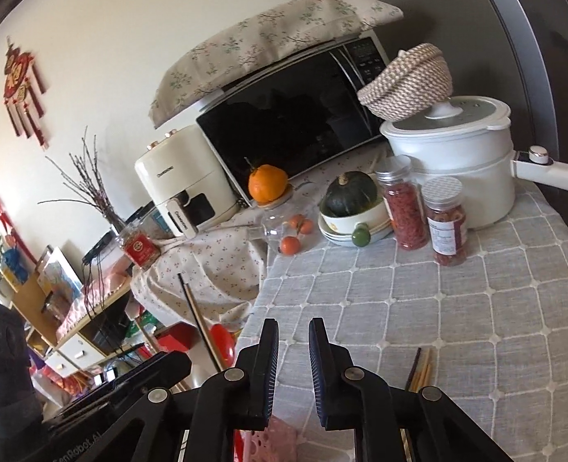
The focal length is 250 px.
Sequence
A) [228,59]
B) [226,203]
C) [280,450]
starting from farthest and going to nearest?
[226,203] → [228,59] → [280,450]

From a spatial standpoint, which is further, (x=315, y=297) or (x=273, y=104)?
(x=273, y=104)

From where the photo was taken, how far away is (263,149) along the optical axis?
0.555m

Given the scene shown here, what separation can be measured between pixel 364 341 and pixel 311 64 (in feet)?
1.780

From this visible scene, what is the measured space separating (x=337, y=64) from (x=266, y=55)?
155mm

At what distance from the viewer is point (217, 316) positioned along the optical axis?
0.722m

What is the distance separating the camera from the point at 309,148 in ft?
1.857

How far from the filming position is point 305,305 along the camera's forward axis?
405mm

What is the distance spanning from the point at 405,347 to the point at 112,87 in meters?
1.151

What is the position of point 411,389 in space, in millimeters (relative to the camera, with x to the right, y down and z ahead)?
(139, 169, 209)

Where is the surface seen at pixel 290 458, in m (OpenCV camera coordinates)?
(0.004, 0.244, 0.192)

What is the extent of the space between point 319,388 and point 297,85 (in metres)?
0.564

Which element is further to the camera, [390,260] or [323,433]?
[390,260]

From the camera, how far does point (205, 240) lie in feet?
2.193

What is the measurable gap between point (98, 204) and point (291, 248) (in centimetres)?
80.9

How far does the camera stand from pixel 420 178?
329mm

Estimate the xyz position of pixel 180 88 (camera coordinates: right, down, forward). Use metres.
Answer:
(-0.218, -0.306, 0.439)

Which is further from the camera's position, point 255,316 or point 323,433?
point 255,316

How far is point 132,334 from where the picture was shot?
0.817 m

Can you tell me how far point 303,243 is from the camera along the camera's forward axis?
1.836ft

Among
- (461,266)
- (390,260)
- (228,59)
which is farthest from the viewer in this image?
(228,59)

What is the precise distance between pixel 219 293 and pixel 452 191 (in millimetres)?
631

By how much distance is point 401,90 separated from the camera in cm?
30.4
